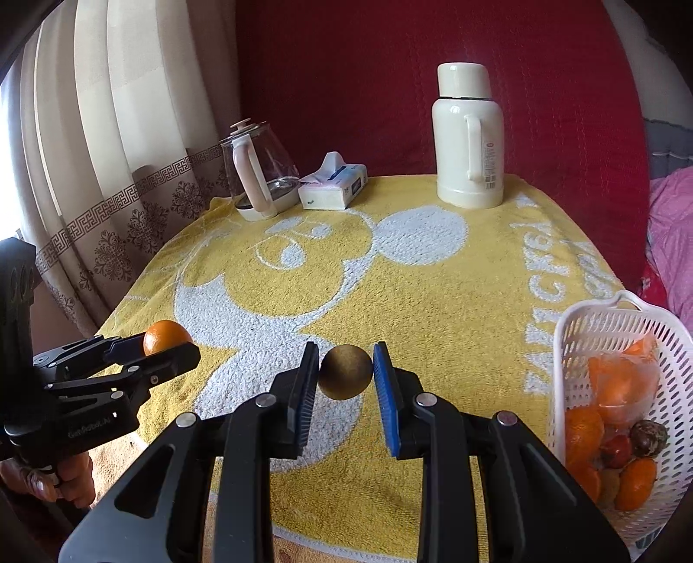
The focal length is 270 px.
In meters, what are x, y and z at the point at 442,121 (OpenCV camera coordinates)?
(0.156, -0.256, 0.344)

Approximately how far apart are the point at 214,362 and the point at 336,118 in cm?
95.4

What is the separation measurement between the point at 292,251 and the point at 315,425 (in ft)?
0.851

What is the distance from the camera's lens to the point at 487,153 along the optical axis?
13.06 inches

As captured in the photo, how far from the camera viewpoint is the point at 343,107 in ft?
2.759

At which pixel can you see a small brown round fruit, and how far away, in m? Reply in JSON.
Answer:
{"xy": [345, 378], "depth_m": 0.113}

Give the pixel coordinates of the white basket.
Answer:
[607,316]

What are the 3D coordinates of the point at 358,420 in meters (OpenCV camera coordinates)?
(0.011, 0.100, 0.178)

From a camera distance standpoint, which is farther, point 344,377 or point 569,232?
point 569,232

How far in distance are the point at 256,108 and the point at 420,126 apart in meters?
0.721

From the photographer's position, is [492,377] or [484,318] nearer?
[492,377]

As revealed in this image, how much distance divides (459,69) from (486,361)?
402 mm

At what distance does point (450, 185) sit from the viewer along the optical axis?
401 millimetres

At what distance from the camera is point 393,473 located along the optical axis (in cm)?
14.1

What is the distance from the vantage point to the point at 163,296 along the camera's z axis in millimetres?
360

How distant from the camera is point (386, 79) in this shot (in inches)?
28.98

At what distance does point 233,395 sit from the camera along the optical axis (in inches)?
8.33

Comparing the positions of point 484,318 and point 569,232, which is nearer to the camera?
point 484,318

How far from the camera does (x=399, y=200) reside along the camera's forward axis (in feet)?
1.488
